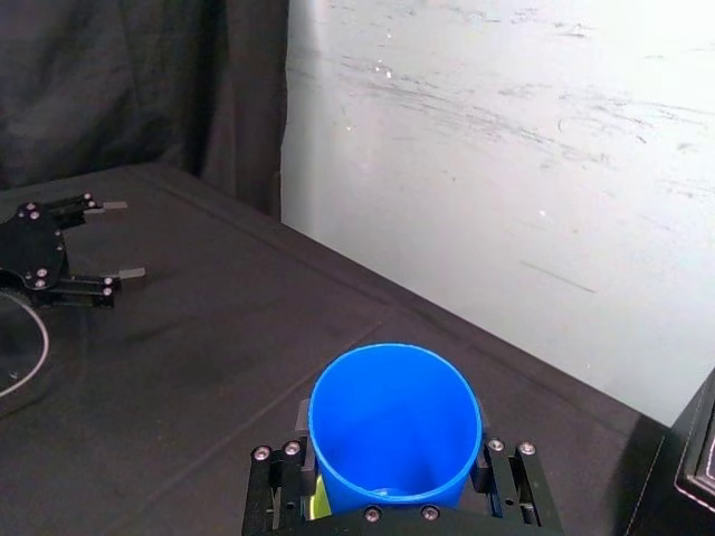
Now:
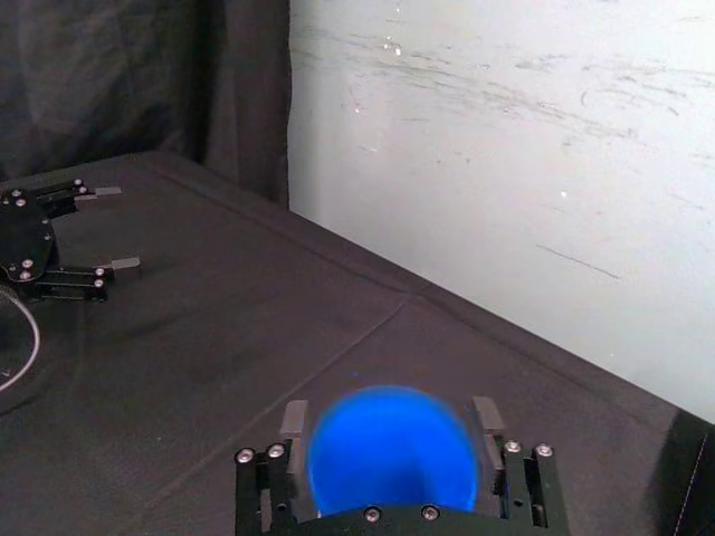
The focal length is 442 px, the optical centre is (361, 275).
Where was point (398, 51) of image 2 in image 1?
[388, 74]
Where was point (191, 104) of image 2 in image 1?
[190, 119]
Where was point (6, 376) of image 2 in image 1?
[14, 379]
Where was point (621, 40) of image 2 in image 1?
[594, 73]
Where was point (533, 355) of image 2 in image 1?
[510, 363]
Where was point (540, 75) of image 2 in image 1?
[521, 102]
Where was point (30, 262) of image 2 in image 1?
[45, 272]
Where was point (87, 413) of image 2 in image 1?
[92, 413]
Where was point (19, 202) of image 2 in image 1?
[33, 215]
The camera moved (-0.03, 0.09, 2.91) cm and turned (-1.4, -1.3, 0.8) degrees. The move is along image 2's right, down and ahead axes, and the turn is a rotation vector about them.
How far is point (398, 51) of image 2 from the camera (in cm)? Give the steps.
Match in image 1: (388, 74)
Lens distortion: small
With the camera's turn undone = (388, 74) rotated by (1.4, 1.3, -0.8) degrees = (396, 60)
Shift in y = 60 - 51 = 9 px, too small to triangulate
Estimated depth ~ 69.6 cm
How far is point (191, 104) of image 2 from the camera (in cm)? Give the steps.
Match in image 1: (190, 119)
Lens distortion: small
With the camera's turn undone = (190, 119) rotated by (1.4, 1.3, -0.8) degrees = (198, 110)
Shift in x = 198 - 191 = 7 px, too small to triangulate
Estimated depth ~ 75.7 cm
